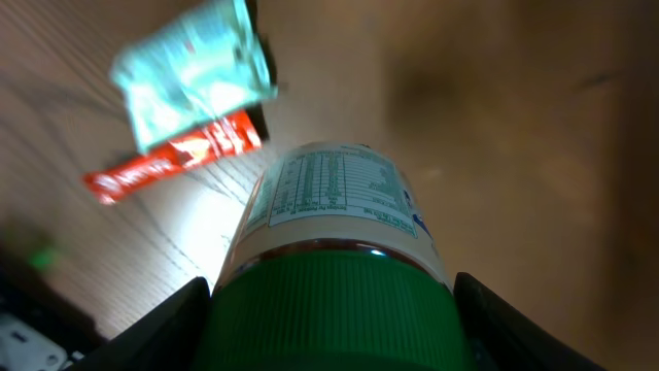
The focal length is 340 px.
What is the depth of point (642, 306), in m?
0.304
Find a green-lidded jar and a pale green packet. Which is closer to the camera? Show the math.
Green-lidded jar: at (333, 298), depth: about 6.1 cm
Pale green packet: at (191, 73), depth: about 25.2 cm
Comparison: 6.1 < 25.2
Answer: green-lidded jar
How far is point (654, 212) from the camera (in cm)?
28.7
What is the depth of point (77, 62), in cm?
28.1
